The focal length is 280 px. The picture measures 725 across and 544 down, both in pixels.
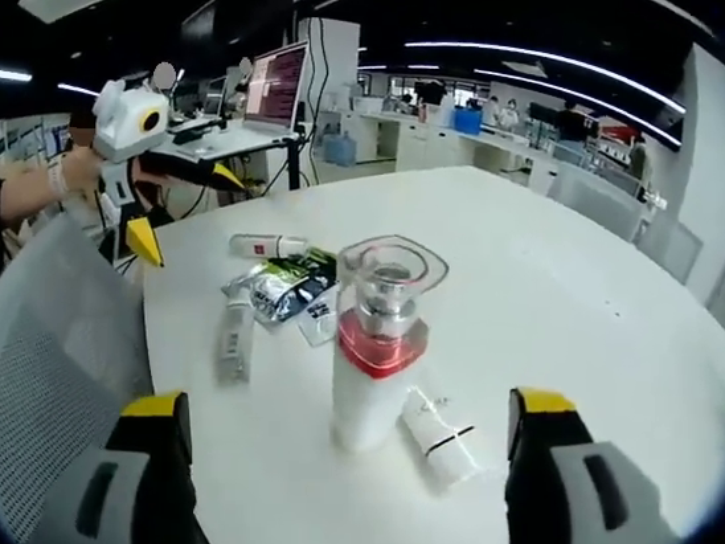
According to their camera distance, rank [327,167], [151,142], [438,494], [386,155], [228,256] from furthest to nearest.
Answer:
[386,155] > [327,167] > [228,256] > [151,142] > [438,494]

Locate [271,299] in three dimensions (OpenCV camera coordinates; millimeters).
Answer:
(-106, 33, 315)

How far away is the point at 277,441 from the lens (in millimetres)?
185

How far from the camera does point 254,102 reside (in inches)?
26.65

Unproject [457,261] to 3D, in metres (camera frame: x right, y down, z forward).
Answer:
(0.149, -0.016, 0.422)

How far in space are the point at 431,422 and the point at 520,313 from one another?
221mm

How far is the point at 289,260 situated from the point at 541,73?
18.803 feet

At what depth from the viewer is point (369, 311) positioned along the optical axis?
0.113 m

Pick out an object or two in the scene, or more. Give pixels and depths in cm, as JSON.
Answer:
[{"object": "tall white bottle", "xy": [371, 360], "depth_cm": 11.5}, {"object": "small tube", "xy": [439, 436], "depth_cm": 17.6}, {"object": "white worktop", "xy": [564, 297], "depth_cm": 36.2}]

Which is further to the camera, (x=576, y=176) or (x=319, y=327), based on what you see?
(x=576, y=176)

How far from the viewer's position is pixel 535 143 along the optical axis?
3.748 metres

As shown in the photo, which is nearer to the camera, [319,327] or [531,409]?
[531,409]

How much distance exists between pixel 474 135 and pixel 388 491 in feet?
9.310

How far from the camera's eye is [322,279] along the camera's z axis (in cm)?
35.5

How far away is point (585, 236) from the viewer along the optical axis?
0.585 m

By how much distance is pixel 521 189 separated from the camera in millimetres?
847

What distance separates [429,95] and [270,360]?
14.370ft

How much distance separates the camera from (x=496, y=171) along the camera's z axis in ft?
9.468
